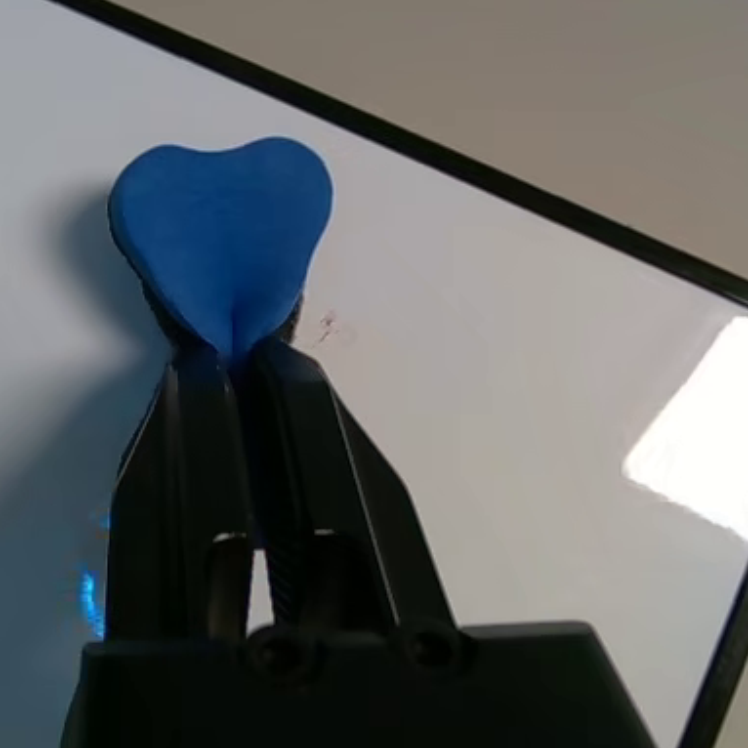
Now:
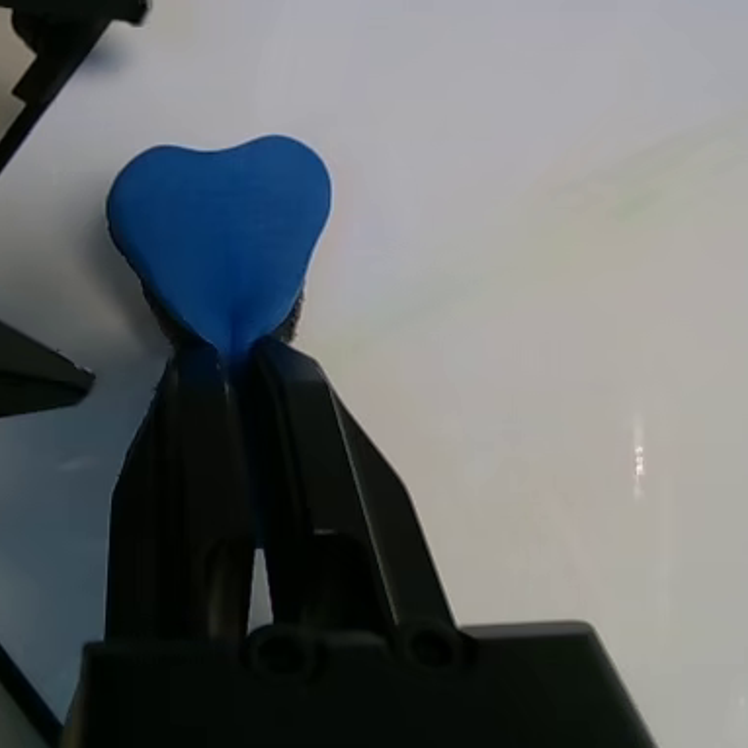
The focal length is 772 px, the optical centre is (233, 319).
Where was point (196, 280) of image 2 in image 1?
moved
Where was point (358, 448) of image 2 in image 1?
on the gripper
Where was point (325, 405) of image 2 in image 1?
on the gripper
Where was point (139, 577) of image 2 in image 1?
on the gripper
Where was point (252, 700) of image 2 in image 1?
on the gripper
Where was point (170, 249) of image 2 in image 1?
moved
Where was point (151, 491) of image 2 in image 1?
on the gripper
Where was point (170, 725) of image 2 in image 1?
on the gripper
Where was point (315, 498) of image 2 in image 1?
on the gripper
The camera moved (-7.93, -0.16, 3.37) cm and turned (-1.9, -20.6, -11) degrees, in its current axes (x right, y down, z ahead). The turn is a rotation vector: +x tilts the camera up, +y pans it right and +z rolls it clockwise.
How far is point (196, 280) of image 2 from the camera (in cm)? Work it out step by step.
Same point in image 1: it moved, so can't triangulate
Depth by eye ~ 13.4 cm
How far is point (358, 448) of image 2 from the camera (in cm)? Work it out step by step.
Same point in image 1: it moves with the camera, so can't triangulate
Depth by eye ~ 9.6 cm
